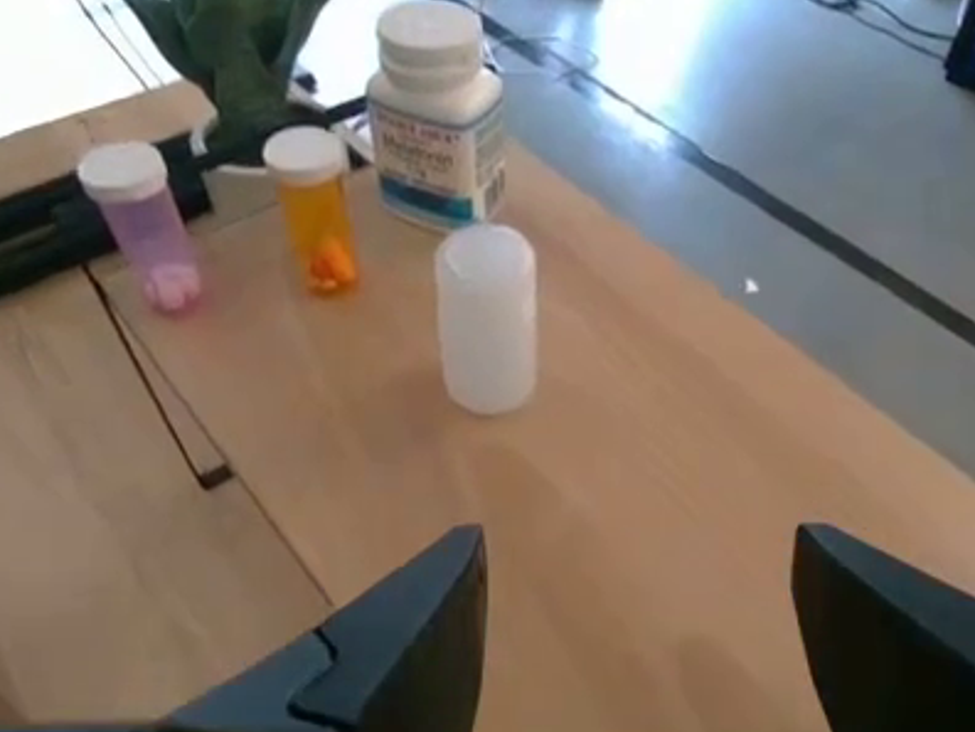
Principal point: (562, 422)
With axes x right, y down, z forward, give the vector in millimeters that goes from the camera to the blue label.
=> (-56, -115, 305)
